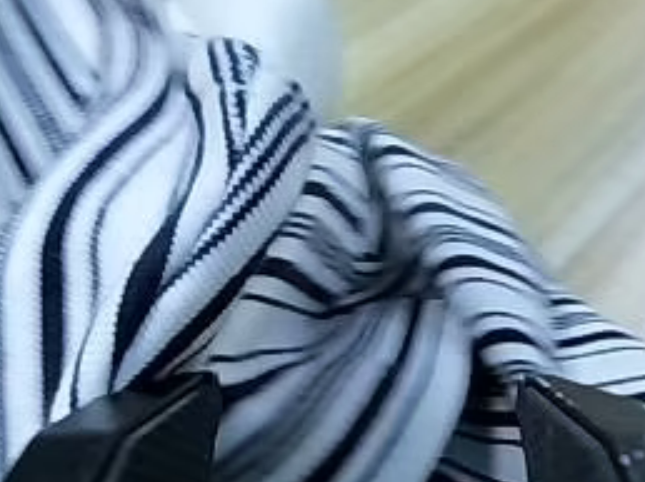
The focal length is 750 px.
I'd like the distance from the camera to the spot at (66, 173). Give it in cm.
12.5
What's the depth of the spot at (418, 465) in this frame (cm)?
11.1
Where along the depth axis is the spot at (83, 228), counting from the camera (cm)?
11.1
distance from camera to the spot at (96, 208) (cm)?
11.3
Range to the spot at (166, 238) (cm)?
10.2
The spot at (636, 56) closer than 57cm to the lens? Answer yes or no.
Yes
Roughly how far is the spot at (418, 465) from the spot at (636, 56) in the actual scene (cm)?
23.1
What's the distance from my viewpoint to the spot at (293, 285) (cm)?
11.9
